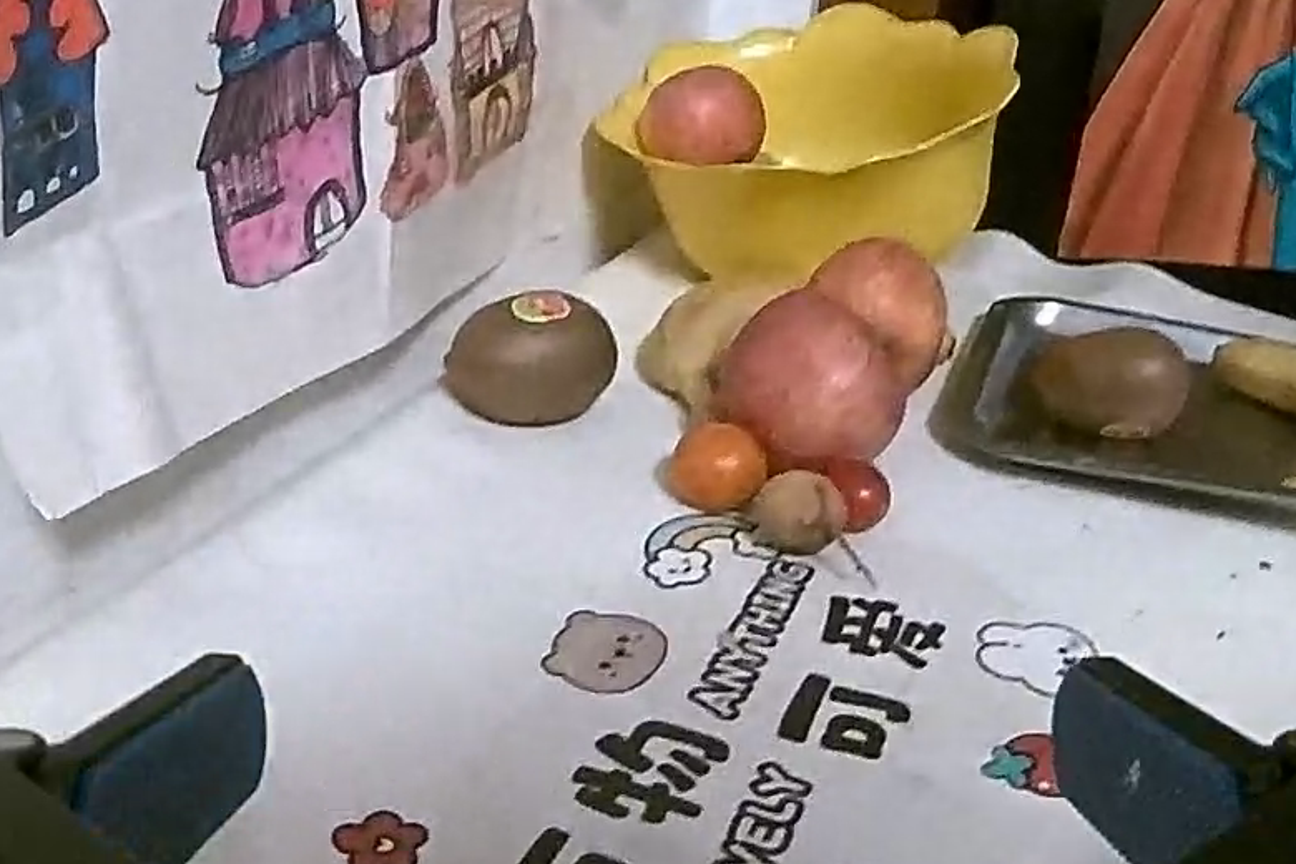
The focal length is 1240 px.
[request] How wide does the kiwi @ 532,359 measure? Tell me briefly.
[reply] Somewhere near 0.065 m.
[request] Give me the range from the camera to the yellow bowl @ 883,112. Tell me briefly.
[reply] I'd say 0.693 m.
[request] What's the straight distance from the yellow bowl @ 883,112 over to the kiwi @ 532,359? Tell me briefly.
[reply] Estimated: 0.329 m.
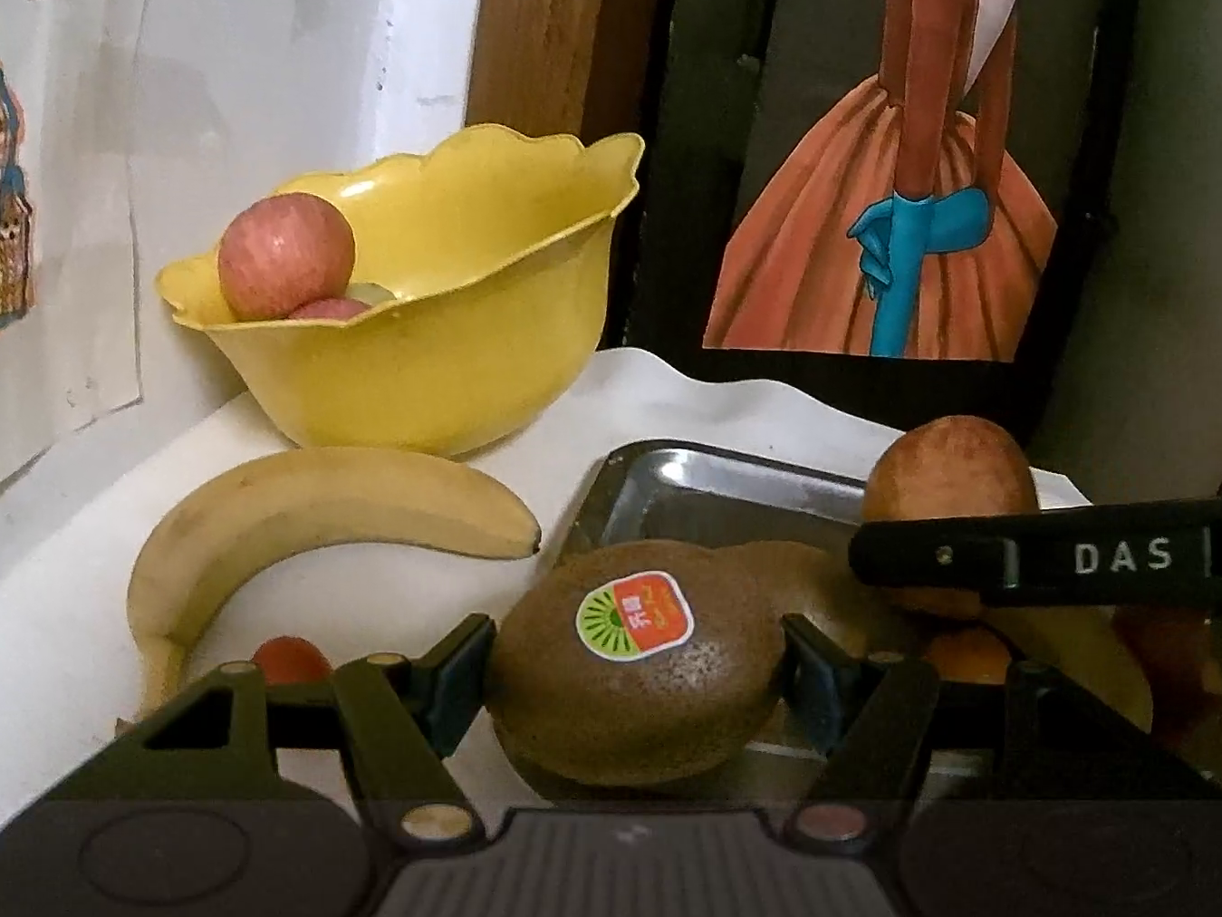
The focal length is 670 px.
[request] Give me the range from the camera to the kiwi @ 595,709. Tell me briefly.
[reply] I'd say 0.114 m.
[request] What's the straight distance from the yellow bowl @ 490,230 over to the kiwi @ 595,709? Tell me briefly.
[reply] Estimated: 0.296 m.
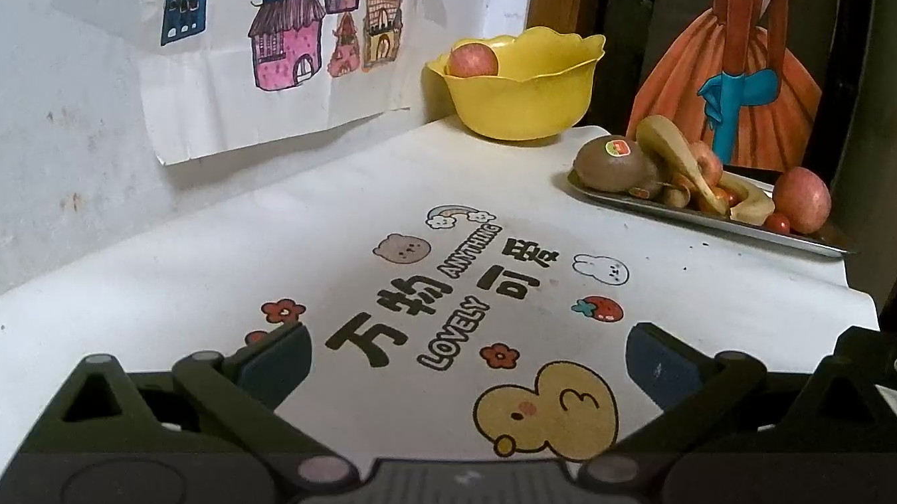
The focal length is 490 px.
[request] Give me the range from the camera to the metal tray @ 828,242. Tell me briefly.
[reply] I'd say 0.383 m.
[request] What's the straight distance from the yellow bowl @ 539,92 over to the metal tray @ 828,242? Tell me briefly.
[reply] Estimated: 0.339 m.
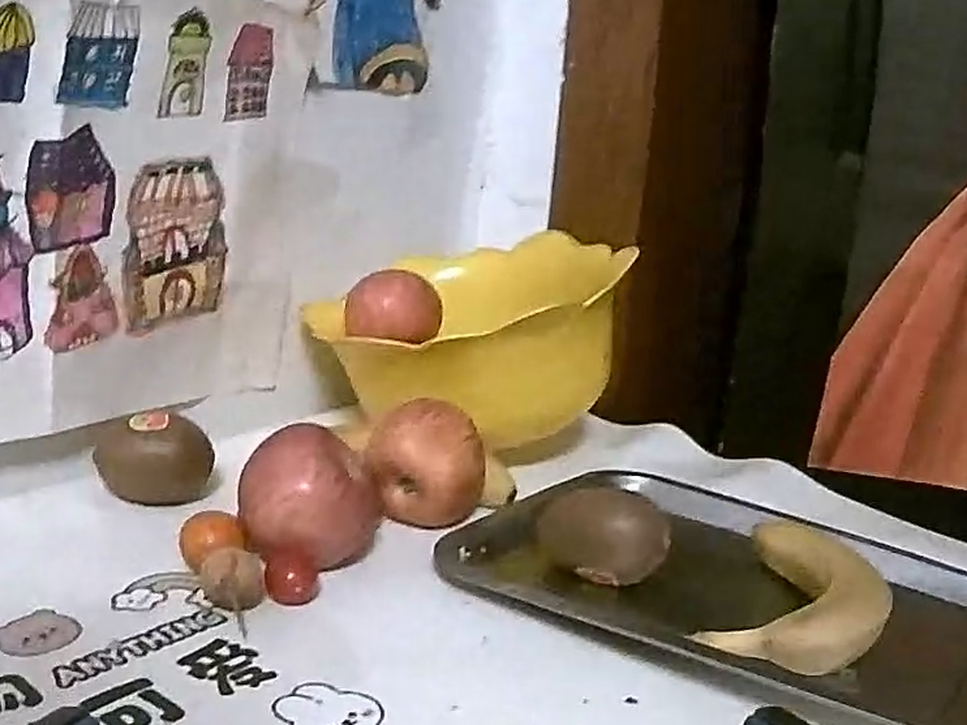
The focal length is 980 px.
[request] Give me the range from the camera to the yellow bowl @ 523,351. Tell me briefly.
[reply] I'd say 0.557 m.
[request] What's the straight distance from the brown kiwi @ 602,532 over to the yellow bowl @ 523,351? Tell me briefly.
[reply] Estimated: 0.140 m.
